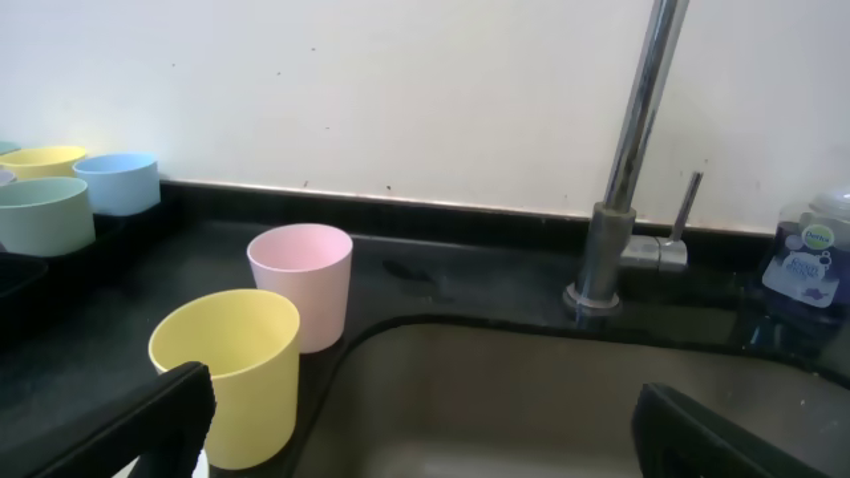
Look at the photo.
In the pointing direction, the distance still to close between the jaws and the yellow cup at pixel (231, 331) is one hundred forty-seven millimetres.
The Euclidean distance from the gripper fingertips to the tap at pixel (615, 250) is three hundred thirty-six millimetres.
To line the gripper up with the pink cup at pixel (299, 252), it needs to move one hundred eight millimetres left.
